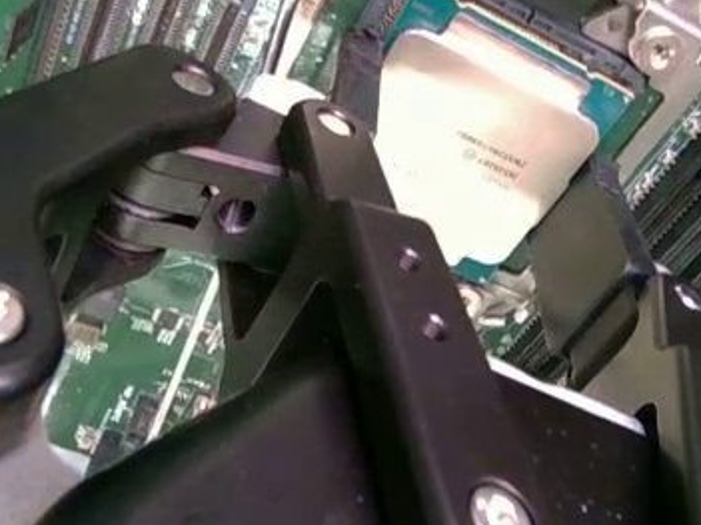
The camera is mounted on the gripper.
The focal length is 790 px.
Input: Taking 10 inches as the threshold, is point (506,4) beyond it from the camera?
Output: Nope
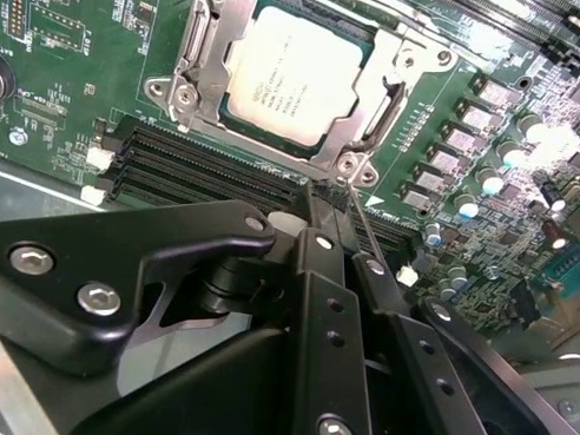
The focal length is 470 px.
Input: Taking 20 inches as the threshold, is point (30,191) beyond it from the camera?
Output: Nope
